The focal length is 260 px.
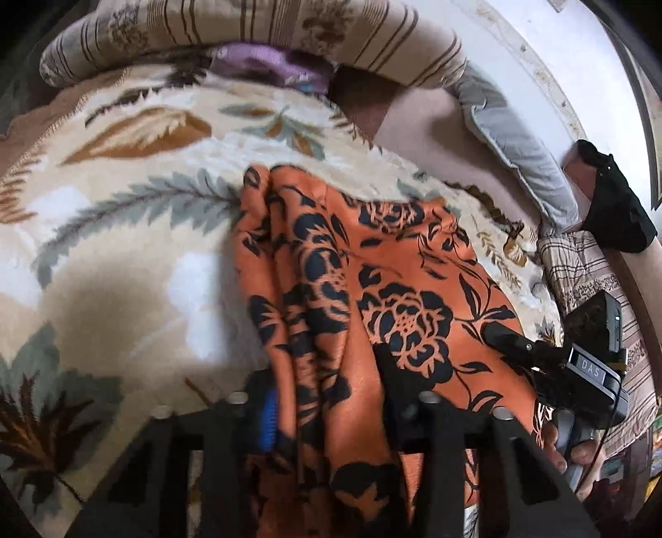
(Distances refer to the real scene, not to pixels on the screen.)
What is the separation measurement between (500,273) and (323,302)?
40.7 cm

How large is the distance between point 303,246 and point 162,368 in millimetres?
91

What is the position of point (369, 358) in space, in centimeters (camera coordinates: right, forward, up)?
(1.5, 9.4, -2.8)

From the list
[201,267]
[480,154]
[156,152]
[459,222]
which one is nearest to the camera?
[201,267]

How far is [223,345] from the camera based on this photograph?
0.12m

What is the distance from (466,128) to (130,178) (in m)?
0.59

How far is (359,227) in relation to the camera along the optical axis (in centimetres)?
19.3

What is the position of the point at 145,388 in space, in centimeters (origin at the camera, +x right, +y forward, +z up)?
(-8.5, 8.7, -4.8)

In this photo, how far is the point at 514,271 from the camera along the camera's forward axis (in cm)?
46.4

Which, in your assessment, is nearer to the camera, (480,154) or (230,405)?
(230,405)

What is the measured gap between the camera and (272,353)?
9.9cm

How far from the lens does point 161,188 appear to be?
15.1cm

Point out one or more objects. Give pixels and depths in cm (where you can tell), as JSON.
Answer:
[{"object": "striped bolster", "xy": [248, 37]}, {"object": "grey pillow", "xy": [517, 157], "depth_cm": 39.8}, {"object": "purple cloth", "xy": [269, 66]}, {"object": "leaf-patterned blanket", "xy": [124, 257], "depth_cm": 11.4}]

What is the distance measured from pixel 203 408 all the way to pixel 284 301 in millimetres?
65

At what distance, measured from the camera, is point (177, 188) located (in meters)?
0.16

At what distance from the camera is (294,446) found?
0.264ft

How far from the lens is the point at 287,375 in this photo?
0.09 metres

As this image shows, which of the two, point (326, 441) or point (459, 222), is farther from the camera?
point (459, 222)
